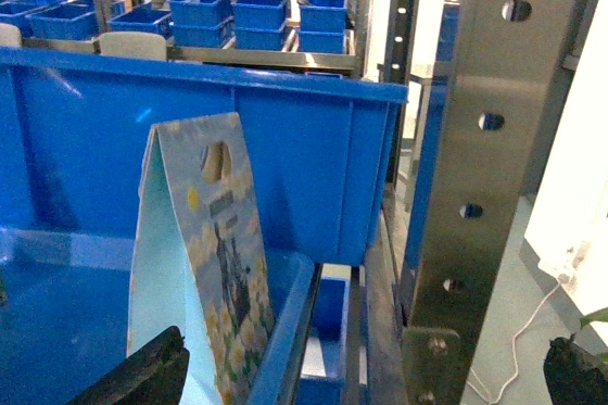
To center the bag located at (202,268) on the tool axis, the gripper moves 7.1 centimeters left and 4.6 centimeters down.
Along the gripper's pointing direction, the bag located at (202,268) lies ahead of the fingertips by 9.8 centimeters.
